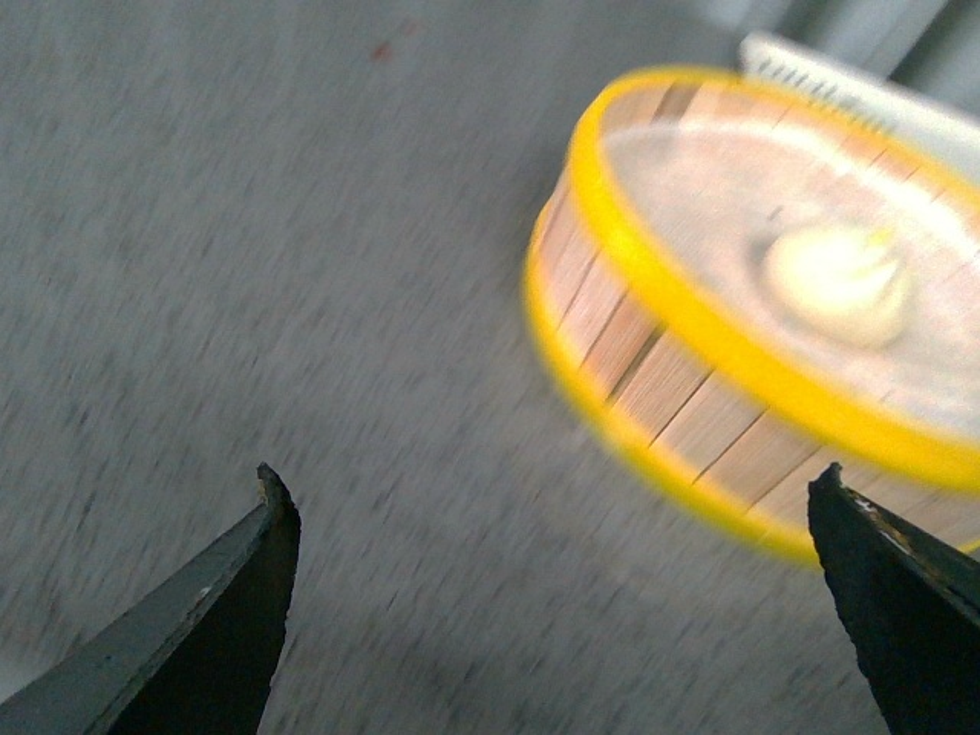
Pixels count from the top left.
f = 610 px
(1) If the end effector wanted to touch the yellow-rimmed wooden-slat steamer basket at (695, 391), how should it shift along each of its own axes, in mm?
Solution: 51 mm to the right, 22 mm down, 73 mm forward.
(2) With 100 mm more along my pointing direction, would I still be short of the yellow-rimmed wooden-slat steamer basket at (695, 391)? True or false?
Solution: False.
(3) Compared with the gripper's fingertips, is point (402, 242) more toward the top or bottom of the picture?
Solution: Top.
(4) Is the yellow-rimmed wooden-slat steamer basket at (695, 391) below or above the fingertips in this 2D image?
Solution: Above.
